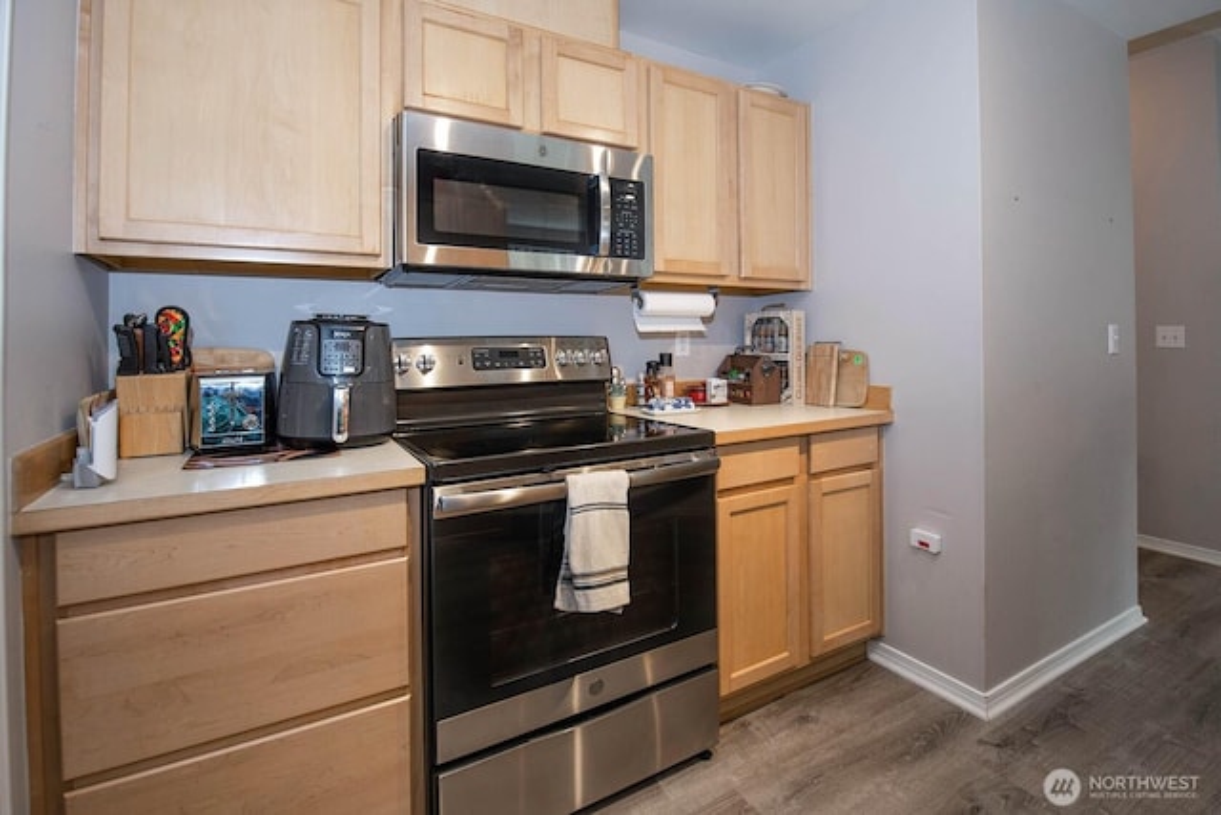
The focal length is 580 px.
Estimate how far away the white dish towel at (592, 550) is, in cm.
133.3
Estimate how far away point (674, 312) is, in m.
2.203
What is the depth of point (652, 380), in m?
2.289
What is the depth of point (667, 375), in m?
2.281
